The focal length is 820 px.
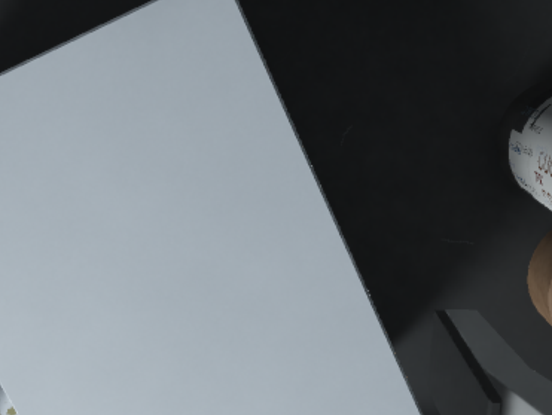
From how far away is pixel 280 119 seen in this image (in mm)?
233

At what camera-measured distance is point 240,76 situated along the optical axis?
0.753 ft

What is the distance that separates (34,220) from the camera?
237 millimetres

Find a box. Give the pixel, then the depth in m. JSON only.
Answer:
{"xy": [159, 275], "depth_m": 0.244}

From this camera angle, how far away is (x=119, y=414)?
0.26 metres

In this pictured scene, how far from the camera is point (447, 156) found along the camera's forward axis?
0.32m
